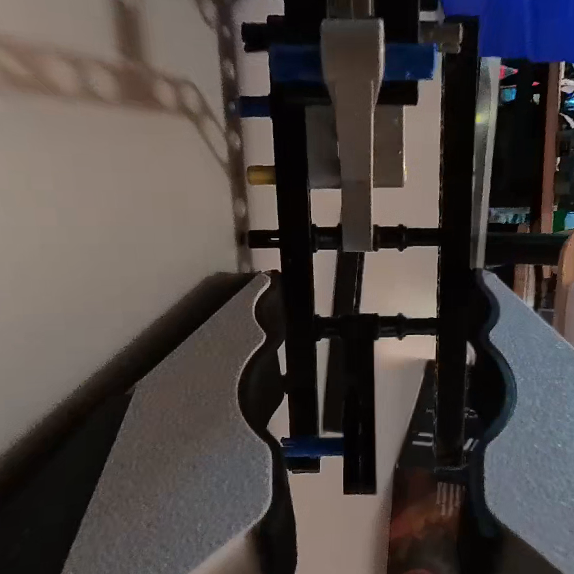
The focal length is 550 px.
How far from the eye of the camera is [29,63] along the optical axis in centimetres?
9.3

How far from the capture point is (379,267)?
0.266 metres

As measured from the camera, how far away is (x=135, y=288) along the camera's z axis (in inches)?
4.45

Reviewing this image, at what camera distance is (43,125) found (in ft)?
0.312

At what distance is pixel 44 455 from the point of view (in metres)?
0.096

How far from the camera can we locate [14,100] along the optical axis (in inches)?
3.58

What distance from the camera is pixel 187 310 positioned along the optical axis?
0.420ft
